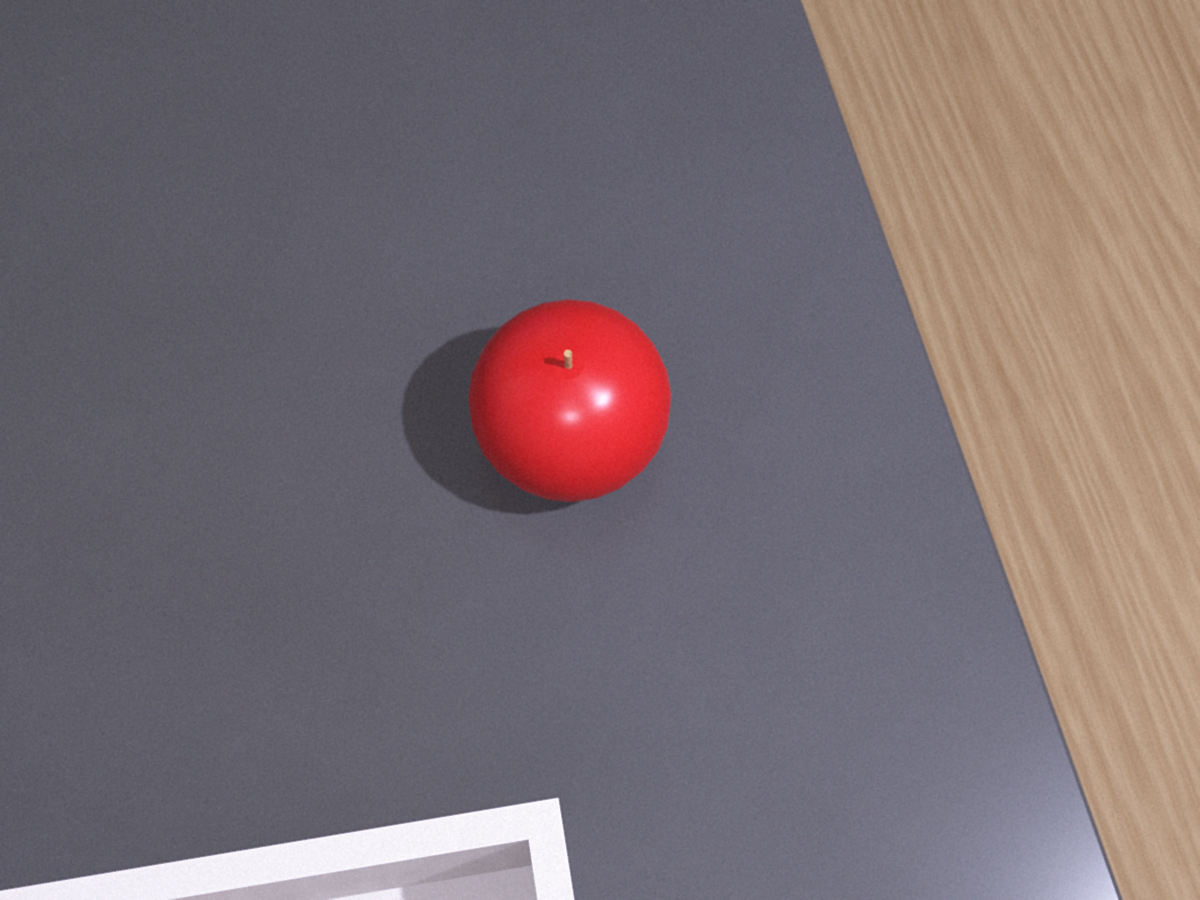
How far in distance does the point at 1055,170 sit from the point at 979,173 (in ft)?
0.213

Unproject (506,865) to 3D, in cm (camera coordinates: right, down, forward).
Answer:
(-3.0, 13.4, 54.4)

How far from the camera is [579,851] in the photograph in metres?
0.561

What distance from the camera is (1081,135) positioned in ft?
4.750

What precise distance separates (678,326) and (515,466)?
0.099 m

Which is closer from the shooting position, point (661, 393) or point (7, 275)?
point (661, 393)

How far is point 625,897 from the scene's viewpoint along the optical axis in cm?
55.6

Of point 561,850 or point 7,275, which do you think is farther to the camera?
point 7,275

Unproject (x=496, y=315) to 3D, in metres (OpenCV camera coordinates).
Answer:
(-0.038, -0.050, 0.625)

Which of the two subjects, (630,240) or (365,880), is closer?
(365,880)

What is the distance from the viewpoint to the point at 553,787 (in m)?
0.568

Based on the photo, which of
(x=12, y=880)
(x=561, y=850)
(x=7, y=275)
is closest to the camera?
(x=561, y=850)

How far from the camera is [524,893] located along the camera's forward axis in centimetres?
55.3

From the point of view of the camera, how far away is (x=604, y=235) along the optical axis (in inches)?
25.05

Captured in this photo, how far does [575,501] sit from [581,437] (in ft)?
0.125

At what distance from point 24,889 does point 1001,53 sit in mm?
1213

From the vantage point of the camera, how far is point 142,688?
1.898ft

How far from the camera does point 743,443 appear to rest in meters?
0.609

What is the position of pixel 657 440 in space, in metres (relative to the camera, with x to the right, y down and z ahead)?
(0.019, -0.003, 0.568)

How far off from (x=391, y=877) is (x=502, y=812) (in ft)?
0.180

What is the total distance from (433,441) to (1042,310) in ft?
2.950

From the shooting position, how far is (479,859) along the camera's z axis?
516 millimetres

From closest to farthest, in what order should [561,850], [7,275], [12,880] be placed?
[561,850] < [12,880] < [7,275]
